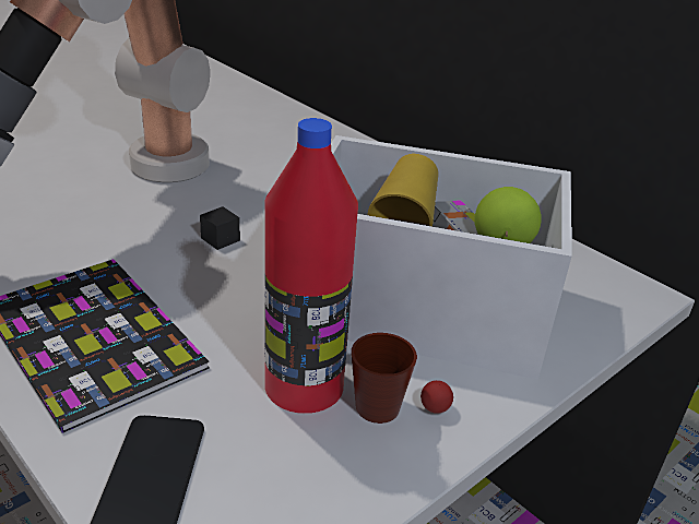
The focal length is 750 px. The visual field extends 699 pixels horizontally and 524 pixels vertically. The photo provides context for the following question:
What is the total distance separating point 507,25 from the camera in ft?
4.080

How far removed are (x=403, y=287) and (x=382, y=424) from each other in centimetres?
15.3

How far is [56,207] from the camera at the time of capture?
1118mm

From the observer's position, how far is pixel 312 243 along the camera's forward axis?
2.241ft

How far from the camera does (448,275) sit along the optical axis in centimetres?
82.4

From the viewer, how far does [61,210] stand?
1114mm

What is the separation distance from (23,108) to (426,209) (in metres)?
0.481

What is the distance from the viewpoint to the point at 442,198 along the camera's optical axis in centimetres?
98.9

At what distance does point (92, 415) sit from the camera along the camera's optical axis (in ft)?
2.537

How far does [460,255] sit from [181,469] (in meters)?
0.357

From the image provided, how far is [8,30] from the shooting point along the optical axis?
839 mm

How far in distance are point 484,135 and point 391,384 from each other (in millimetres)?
724

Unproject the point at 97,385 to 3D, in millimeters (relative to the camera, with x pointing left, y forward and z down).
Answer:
(269, 801, 133)

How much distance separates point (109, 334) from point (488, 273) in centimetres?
43.8

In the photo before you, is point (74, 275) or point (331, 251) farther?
point (74, 275)

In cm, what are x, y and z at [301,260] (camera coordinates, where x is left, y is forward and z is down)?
(4.4, 69.3, -0.1)

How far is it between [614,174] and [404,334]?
51.8 centimetres

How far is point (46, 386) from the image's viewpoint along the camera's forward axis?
0.794 metres

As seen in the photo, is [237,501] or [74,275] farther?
[74,275]

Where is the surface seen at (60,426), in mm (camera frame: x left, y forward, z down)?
(290, 752, 165)
